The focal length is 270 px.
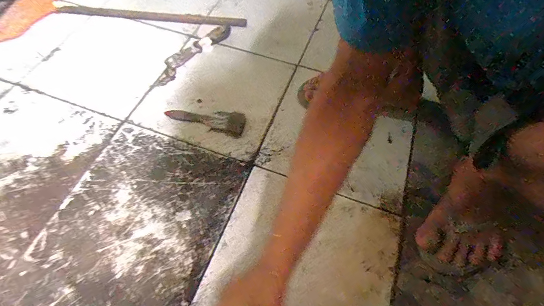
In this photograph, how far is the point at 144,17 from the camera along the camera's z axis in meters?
0.748

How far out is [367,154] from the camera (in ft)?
1.849

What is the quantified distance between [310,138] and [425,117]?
243 millimetres

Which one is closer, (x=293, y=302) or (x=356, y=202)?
(x=293, y=302)

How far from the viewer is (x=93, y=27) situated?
78.3cm

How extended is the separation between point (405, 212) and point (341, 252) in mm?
147

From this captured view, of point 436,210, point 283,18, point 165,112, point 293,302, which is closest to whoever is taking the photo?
point 293,302

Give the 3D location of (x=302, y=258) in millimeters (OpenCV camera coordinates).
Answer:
(52, 182, 470)

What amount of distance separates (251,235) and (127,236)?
8.60 inches

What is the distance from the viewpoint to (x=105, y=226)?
48.8 cm

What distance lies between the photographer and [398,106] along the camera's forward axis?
57.7 centimetres

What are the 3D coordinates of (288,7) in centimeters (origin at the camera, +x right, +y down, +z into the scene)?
(5.0, -44.7, 83.8)

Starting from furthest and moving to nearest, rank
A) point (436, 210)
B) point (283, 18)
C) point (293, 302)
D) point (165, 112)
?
point (283, 18) > point (165, 112) > point (436, 210) > point (293, 302)

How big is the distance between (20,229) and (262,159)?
0.452m

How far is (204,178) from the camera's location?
1.757ft

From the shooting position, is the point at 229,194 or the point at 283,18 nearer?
the point at 229,194

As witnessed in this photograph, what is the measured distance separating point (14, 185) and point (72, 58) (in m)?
0.411

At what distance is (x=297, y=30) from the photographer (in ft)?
2.603

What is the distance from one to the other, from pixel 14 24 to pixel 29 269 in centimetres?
71.8

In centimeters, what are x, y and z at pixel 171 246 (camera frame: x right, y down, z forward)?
(-17.4, 16.3, 47.4)

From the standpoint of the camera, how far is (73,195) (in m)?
0.517

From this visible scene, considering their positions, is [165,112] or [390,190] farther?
[165,112]

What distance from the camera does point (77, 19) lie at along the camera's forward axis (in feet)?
2.551
